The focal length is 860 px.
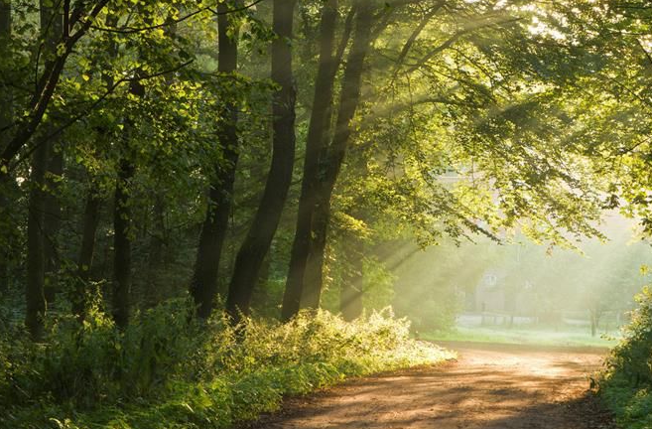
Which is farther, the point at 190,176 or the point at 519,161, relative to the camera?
the point at 519,161

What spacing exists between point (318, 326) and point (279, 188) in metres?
3.02

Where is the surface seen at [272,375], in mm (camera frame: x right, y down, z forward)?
(-847, 2550, 13531)

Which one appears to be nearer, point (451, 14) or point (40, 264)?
point (40, 264)

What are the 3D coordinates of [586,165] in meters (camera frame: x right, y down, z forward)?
(7.35, -1.39, 24.20)

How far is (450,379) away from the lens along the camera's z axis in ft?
58.9

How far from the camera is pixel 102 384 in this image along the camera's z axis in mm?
9671

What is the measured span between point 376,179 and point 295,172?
4227 mm

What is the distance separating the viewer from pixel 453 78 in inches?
867

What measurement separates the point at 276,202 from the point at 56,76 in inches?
375

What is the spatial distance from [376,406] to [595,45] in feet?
34.5

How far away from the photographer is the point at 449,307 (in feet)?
210

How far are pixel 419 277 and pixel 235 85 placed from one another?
4793 centimetres

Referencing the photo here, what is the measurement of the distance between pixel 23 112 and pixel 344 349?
10505 mm

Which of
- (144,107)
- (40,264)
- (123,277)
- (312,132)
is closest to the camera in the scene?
(144,107)

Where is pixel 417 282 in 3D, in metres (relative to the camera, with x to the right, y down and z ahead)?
(6.04, 4.50, 56.62)

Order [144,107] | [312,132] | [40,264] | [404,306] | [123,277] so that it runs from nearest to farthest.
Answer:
1. [144,107]
2. [40,264]
3. [123,277]
4. [312,132]
5. [404,306]

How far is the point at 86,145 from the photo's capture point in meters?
10.8

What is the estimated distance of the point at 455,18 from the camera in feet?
67.8

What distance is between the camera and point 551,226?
24.5 meters

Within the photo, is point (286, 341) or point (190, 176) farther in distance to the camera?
point (286, 341)

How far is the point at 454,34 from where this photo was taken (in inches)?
871

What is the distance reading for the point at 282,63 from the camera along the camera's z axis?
55.5 feet
